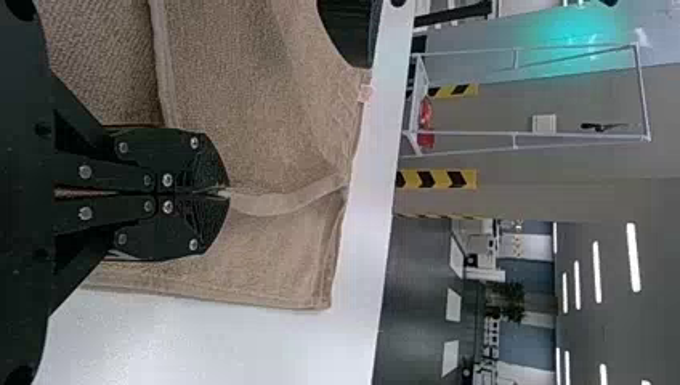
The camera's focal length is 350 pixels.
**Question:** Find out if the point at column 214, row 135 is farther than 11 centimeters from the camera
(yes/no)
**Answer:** Yes

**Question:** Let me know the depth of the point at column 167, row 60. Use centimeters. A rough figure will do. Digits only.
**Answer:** 21

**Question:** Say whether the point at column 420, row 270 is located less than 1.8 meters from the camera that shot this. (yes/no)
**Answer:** No

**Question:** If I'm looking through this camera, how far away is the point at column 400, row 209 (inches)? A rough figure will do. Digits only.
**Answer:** 112

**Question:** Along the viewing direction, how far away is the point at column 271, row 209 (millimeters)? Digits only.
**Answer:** 274

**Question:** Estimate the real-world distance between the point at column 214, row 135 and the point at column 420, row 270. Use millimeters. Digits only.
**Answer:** 4385

